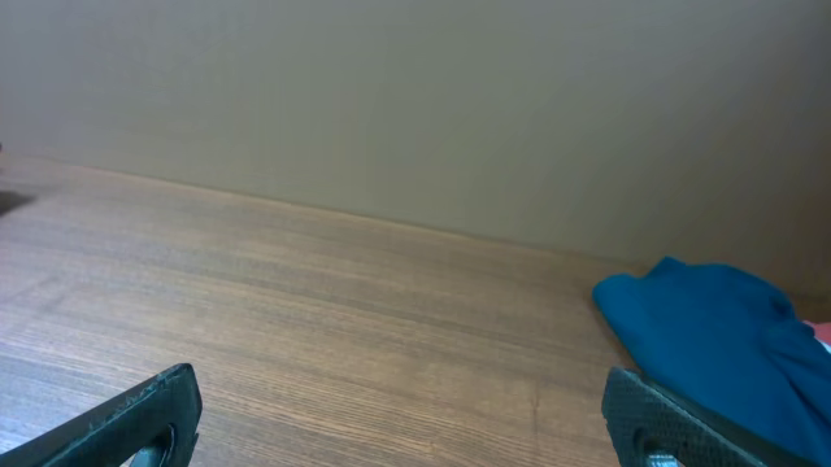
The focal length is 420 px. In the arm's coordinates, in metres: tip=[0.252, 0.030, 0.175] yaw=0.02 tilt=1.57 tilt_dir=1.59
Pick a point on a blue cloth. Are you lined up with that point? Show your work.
Blue cloth: pixel (717, 339)
Spot straight below the gripper: below the picture
Offset right in the picture ≈ 0.319 m
Offset up in the picture ≈ 0.256 m
Picture right, in the arm's axes = (cos(yaw), sin(yaw)) = (cos(0.02), sin(0.02)) = (1.000, 0.020)
Picture up, in the arm's axes = (-sin(yaw), cos(yaw)) = (-0.020, 1.000)
Move = offset right × picture right + offset up × picture up = 0.319 × (1.000, 0.020) + 0.256 × (-0.020, 1.000) = (0.314, 0.262) m
Goal = tip + move = (0.252, 0.030) + (0.314, 0.262) = (0.566, 0.292) m
Length of the move = √(0.314² + 0.262²) = 0.409 m
Lined up (within 0.02 m)? 0.409 ≥ 0.02, so no
